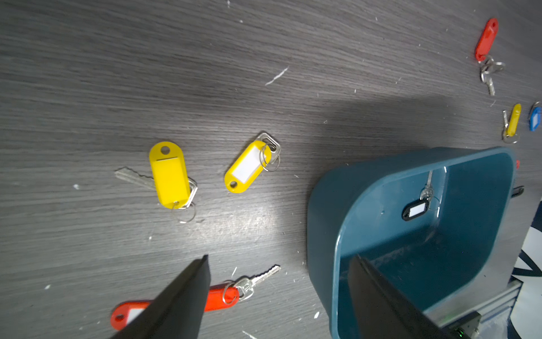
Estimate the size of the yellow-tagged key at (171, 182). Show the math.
Actual size ≈ 4.9 cm
Edges: (162, 141), (177, 208)
Apparent size = sqrt((177 - 162)^2 + (208 - 141)^2) = 69 px
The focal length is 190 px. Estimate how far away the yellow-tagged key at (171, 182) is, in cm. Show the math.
Distance = focal length * actual size / apparent size = 190 * 4.9 / 69 = 13.5 cm
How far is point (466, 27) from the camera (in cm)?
22.4
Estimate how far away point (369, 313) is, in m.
0.078
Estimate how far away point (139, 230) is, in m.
0.145
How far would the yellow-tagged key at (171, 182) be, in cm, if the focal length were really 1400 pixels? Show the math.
Distance = focal length * actual size / apparent size = 1400 * 4.9 / 69 = 99.4 cm
